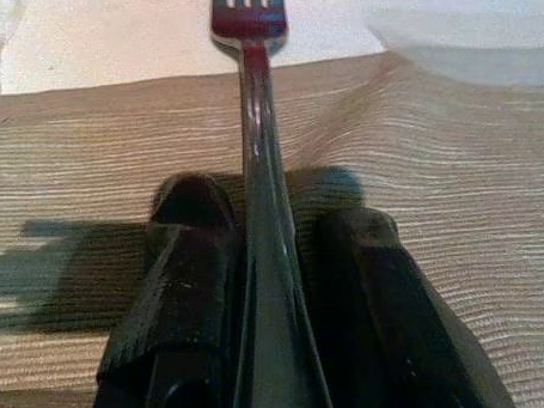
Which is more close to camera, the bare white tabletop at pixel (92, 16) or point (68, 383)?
Point (68, 383).
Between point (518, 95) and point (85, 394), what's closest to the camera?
Point (85, 394).
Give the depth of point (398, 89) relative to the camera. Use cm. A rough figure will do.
14 centimeters.
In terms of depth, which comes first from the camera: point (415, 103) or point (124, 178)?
Point (124, 178).
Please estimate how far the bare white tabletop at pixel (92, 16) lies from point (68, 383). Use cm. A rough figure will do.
12 centimeters.
